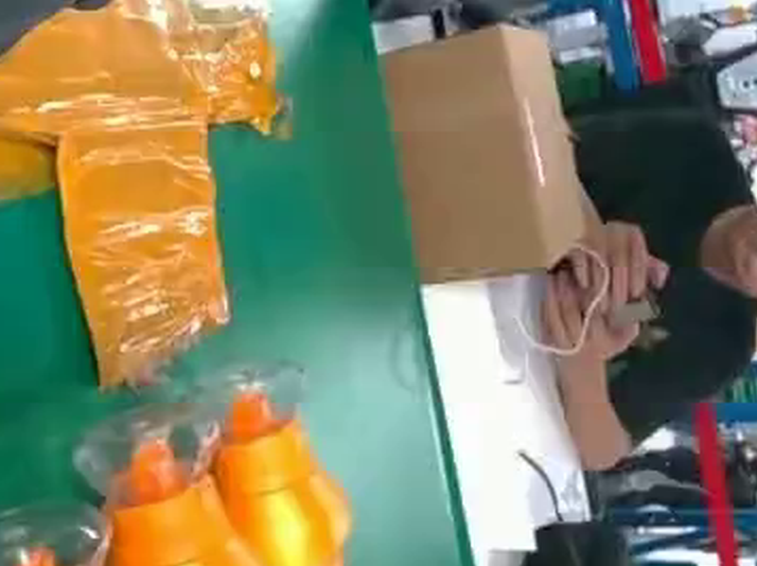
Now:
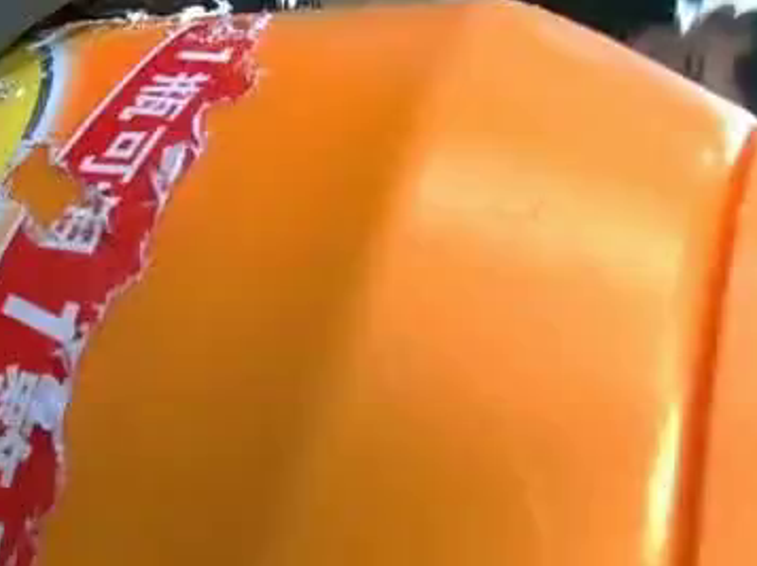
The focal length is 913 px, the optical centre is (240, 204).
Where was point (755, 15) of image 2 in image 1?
out of view
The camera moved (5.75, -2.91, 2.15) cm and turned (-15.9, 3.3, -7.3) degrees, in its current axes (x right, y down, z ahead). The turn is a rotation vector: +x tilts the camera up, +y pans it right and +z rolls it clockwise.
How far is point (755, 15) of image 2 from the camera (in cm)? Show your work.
In image 1: out of view, so can't triangulate
Estimated depth ~ 118.0 cm
